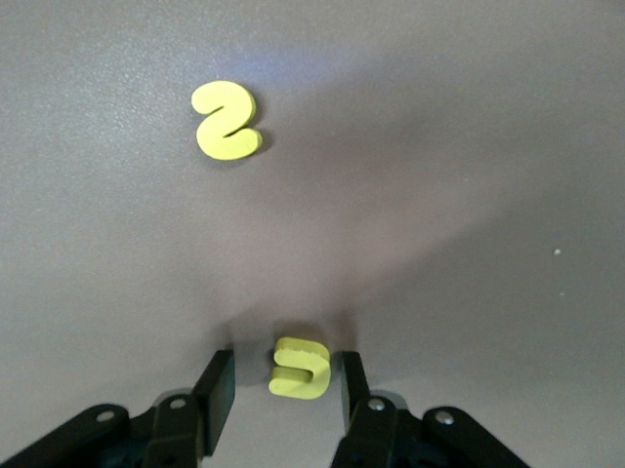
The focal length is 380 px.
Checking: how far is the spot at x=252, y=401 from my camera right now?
Approximately 163 mm.

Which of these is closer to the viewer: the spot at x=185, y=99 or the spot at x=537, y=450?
The spot at x=185, y=99.

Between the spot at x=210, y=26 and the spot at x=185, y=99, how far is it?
Approximately 25 mm.

